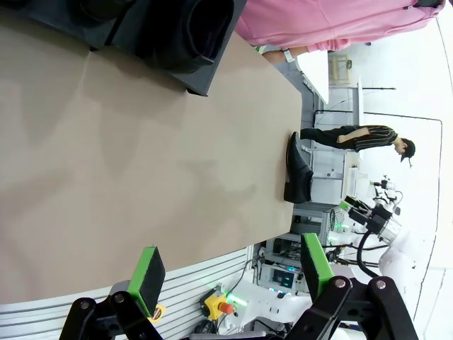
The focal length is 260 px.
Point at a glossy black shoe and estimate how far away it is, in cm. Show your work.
Position in the image: (298, 189)
Edges: (287, 167), (310, 168)
Size in pixels = √((310 − 287)² + (168 − 167)²) = 23 px
True size ≈ 8.9 cm
Distance from the camera = focal length × true size / size in pixels = 260 × 8.9 / 23 = 100.6 cm
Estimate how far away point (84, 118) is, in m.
0.333
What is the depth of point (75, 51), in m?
0.300
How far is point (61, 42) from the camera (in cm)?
27.9
